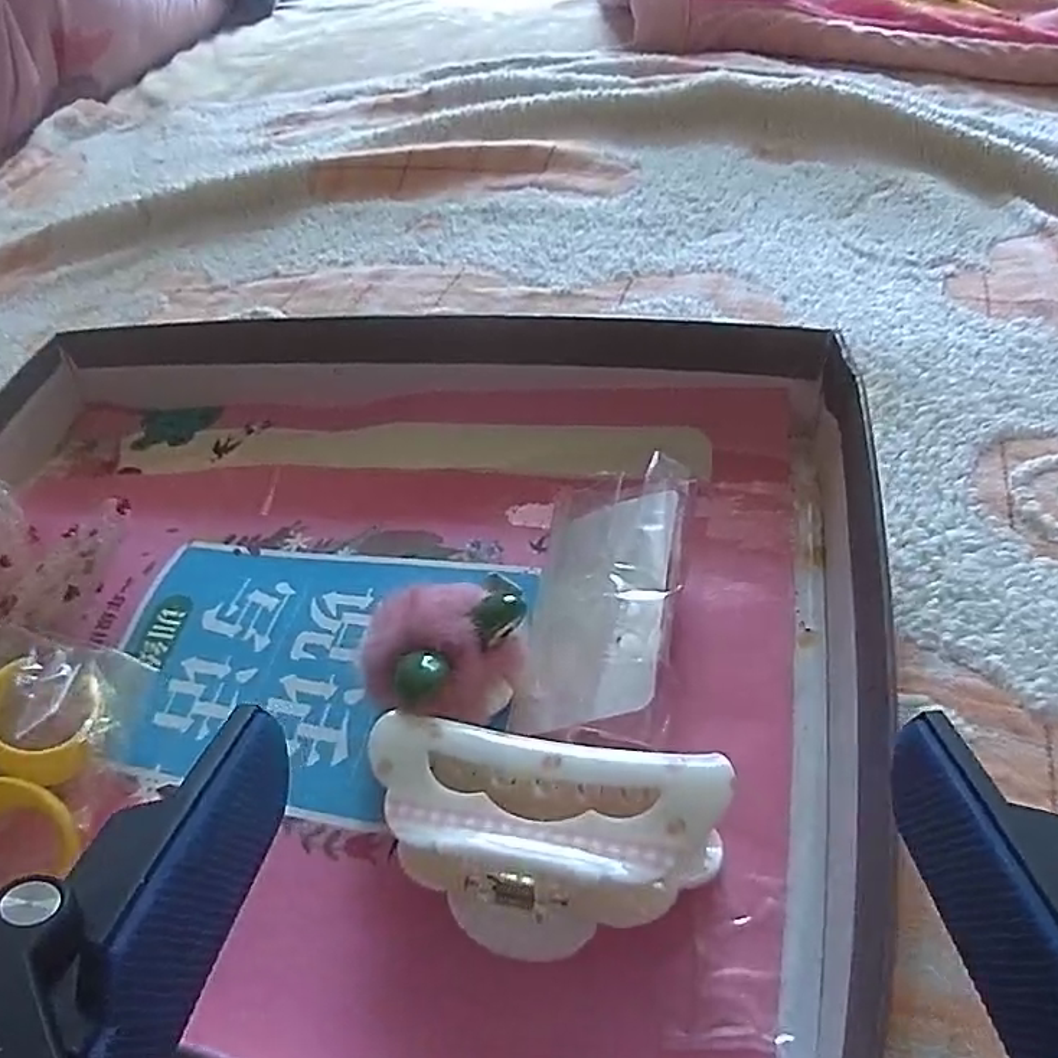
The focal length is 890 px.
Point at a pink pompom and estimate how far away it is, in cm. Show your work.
Location: (424, 614)
Edges: (365, 636), (524, 660)
Size in the image = sqrt((524 - 365)**2 + (660 - 636)**2) = 161 px
Real size ~ 3.7 cm
Depth = focal length * real size / size in the image = 890 * 3.7 / 161 = 20.5 cm
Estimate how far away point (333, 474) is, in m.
0.286
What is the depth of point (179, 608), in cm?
24.1
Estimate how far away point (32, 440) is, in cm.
29.9
